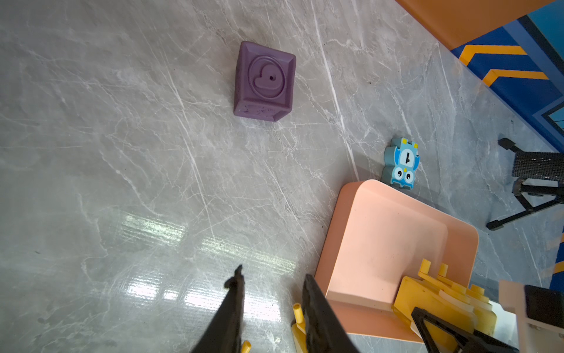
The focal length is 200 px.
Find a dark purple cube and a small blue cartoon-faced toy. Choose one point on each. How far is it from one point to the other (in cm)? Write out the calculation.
Dark purple cube: pixel (265, 71), depth ≈ 19.5 cm
Small blue cartoon-faced toy: pixel (400, 155), depth ≈ 30.0 cm
Offset across the image ≈ 21.1 cm
Depth offset = 30.0 - 19.5 = 10.5 cm
Distance = √(offset across the image² + depth offset²) = √(21.1² + 10.5²) = 23.6 cm
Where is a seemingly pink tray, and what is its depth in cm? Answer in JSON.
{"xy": [386, 231], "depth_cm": 31.7}
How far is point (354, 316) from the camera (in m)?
0.282
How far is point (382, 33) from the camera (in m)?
0.304
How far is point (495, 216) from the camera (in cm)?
41.4
